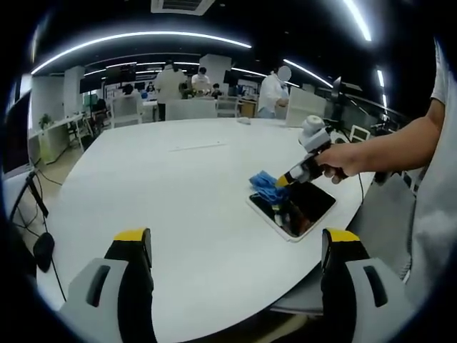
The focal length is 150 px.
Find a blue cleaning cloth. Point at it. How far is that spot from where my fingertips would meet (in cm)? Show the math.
Where the fingertips would meet: at (230, 228), depth ~ 12.4 cm
Blue cleaning cloth: at (264, 182), depth ~ 40.1 cm
Ahead = object depth - fingertip depth = 40.1 - 12.4 = 27.7 cm
Right of the fingertips ~ 8.5 cm
Down from the fingertips ~ -1.7 cm
Total distance = sqrt(ahead**2 + right**2 + down**2) = sqrt(27.7**2 + 8.5**2 + (-1.7)**2) = 29.0 cm
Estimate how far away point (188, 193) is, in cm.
39.1
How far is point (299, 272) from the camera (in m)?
0.203
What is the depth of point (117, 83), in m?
1.600
